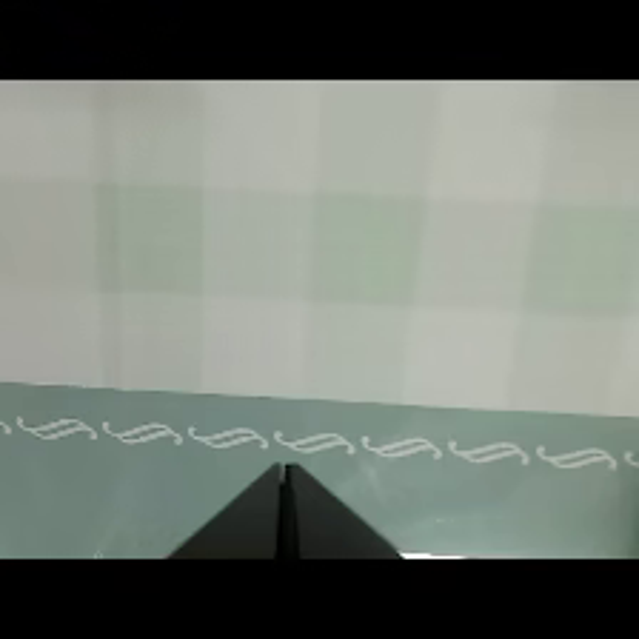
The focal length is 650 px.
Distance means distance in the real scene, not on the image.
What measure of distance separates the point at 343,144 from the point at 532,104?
0.224 ft

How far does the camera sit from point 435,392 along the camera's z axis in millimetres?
274

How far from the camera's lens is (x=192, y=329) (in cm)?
26.7

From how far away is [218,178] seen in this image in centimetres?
24.7

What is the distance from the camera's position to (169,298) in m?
0.26

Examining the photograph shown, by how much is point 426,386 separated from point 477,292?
4.4 cm

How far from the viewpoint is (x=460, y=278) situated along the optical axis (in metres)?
0.26

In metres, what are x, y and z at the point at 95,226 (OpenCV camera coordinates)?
(-0.071, -0.050, 0.254)

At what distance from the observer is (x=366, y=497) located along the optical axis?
29.2cm

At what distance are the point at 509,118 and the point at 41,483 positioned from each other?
24.5cm

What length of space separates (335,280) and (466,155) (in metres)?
0.07

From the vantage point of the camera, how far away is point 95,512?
298mm

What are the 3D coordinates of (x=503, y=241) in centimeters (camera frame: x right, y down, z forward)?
(8.7, -4.4, 25.2)

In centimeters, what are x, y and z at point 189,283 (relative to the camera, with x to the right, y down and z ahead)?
(-3.5, -2.8, 26.0)

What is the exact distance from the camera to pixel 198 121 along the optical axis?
9.47 inches

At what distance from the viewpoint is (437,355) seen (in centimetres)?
26.8

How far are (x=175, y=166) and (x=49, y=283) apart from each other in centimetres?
7.0

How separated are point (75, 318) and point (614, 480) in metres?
0.24
